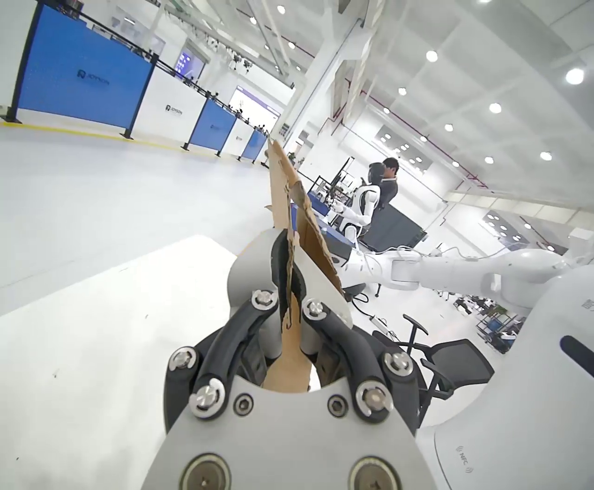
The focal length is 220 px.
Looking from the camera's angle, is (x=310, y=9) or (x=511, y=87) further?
(x=310, y=9)

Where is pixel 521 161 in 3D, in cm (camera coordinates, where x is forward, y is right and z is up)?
(428.0, 488.3, 189.0)

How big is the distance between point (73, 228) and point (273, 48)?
604.8 centimetres

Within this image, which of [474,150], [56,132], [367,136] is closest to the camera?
[56,132]

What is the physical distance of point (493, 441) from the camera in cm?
27.8

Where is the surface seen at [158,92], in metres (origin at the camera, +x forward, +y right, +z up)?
(3.072, -1.896, 2.303)

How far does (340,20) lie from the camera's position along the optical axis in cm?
388.9

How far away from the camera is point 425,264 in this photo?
1.823ft

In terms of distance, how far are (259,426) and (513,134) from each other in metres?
6.210

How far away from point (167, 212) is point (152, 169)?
1.009 m

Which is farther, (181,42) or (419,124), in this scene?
(419,124)

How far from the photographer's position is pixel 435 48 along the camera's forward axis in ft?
11.844

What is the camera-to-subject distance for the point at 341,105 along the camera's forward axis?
6737 millimetres

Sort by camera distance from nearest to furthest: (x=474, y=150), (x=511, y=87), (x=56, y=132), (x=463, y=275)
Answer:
(x=463, y=275)
(x=56, y=132)
(x=511, y=87)
(x=474, y=150)

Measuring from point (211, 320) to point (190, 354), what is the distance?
525 millimetres

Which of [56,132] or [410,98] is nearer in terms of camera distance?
[56,132]

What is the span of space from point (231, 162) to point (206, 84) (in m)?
2.025

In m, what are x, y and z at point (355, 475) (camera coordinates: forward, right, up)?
(0.047, 0.015, -0.051)

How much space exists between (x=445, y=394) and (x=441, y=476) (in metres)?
1.201

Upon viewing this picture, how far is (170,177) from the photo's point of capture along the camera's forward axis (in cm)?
283.7

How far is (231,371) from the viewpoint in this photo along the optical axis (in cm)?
6.8

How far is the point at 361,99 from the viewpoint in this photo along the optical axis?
257.77 inches

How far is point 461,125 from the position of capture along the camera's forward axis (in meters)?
4.753
